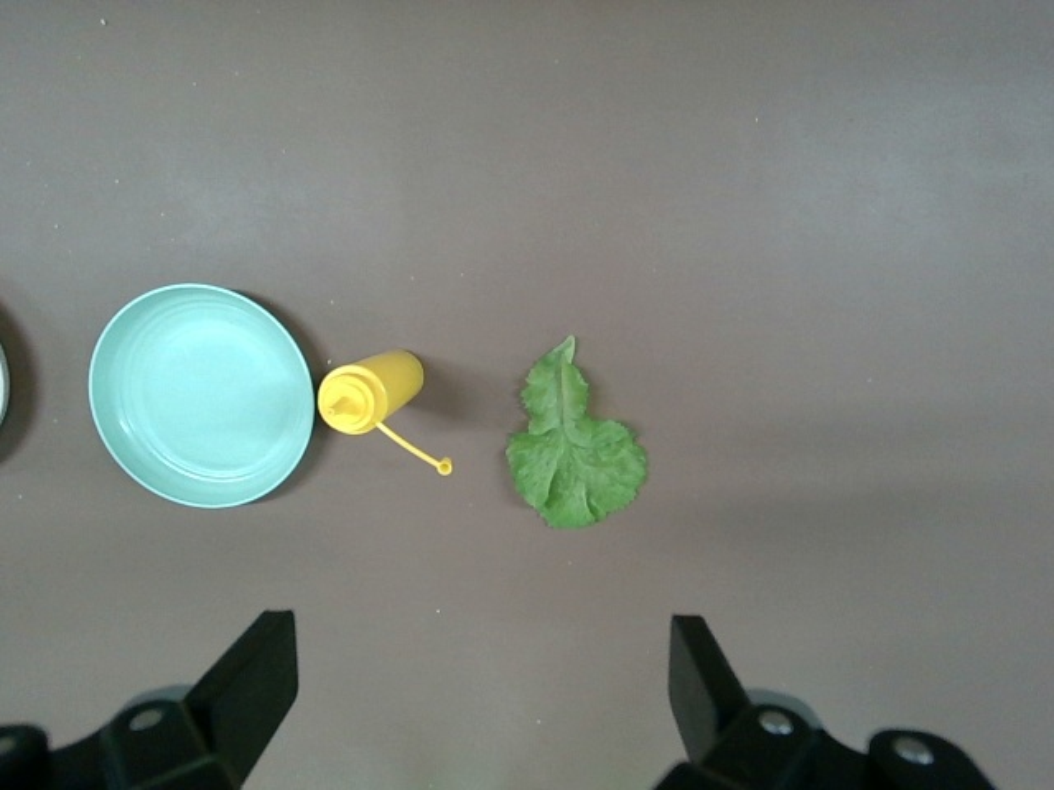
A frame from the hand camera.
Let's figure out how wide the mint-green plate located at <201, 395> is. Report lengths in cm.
20.0 cm
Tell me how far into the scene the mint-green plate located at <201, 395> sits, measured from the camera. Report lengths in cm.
56.7 cm
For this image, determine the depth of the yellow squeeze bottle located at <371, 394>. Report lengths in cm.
42.0 cm
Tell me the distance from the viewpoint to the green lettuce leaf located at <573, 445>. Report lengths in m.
0.559 m
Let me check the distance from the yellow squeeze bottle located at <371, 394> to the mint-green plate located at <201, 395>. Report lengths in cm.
24.0 cm
